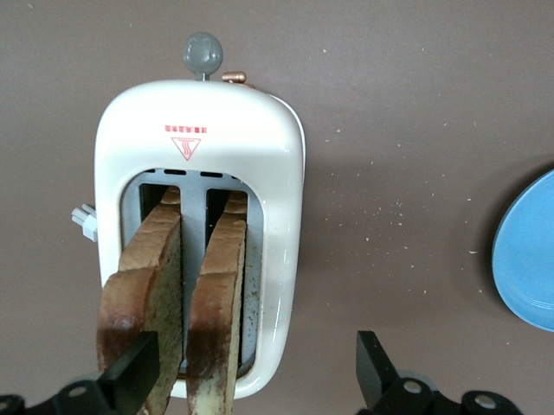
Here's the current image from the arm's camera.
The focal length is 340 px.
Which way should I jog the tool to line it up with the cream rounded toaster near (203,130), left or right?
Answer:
Left
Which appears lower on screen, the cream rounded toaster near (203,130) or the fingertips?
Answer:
The fingertips
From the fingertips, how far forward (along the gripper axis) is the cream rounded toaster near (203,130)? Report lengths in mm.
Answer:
31 millimeters
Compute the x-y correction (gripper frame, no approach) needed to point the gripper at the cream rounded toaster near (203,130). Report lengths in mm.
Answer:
Left: 32 millimeters / up: 105 millimeters
